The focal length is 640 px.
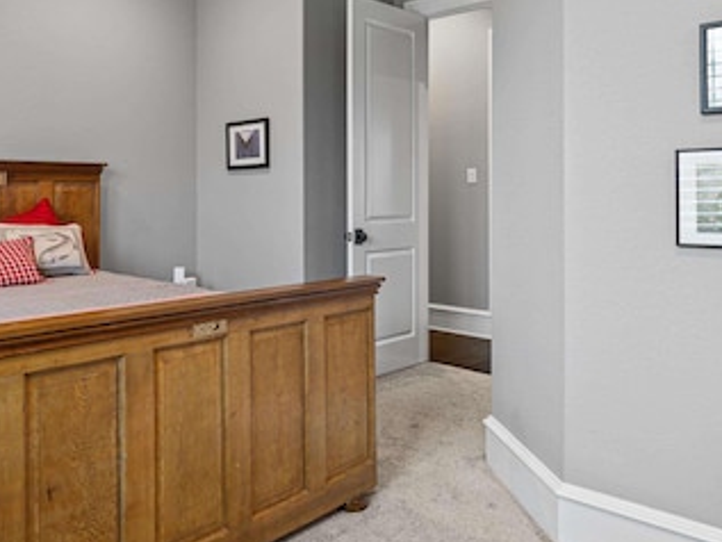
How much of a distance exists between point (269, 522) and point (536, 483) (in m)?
0.98

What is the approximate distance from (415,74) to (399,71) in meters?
0.19

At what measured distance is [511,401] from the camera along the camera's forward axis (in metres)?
2.80

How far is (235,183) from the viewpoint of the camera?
425cm

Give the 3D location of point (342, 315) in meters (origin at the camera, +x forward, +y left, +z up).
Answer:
(2.38, 0.08, -0.15)

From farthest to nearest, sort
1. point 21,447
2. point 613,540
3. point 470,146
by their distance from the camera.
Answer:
1. point 470,146
2. point 613,540
3. point 21,447

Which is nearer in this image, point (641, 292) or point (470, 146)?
point (641, 292)

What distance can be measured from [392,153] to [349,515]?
2394 mm

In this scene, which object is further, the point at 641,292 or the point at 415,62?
the point at 415,62

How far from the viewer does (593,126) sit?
2209mm

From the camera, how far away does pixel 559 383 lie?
238 centimetres

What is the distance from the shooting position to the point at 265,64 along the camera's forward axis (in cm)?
399

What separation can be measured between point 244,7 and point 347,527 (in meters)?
3.20

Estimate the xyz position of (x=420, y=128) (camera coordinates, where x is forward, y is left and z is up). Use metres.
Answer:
(4.42, -0.37, 0.98)

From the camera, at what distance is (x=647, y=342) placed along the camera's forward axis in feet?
7.19

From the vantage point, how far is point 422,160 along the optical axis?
4.47 m

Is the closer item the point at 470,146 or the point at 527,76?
the point at 527,76

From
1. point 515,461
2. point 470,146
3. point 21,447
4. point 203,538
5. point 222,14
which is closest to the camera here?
point 21,447

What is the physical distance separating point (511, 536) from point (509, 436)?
462mm

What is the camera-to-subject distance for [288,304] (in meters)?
2.13

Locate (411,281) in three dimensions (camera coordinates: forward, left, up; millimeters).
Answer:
(4446, -297, -50)

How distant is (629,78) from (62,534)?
6.80 ft

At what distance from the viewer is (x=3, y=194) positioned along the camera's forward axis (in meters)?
3.28
